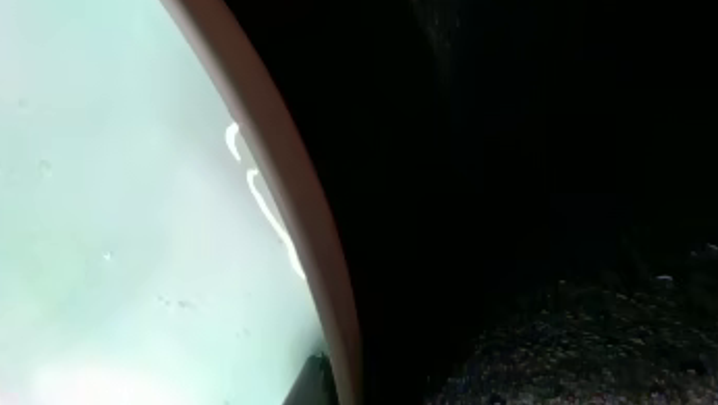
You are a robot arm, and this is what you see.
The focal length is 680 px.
Q: Give the depth of the spot at x=181, y=325 relative to the camera. Round it.
A: approx. 0.11 metres
Q: Estimate how far from the lens the spot at x=94, y=379 is. Round it.
A: approx. 0.13 metres
Q: Depth reading at the spot at x=75, y=202? Round it.
A: approx. 0.11 metres
Q: Find the distance between the spot at x=94, y=379 and the spot at x=75, y=202. Round it.
A: approx. 0.04 metres
Q: From the camera, how far is the spot at x=77, y=158? Round it.
A: approx. 0.11 metres
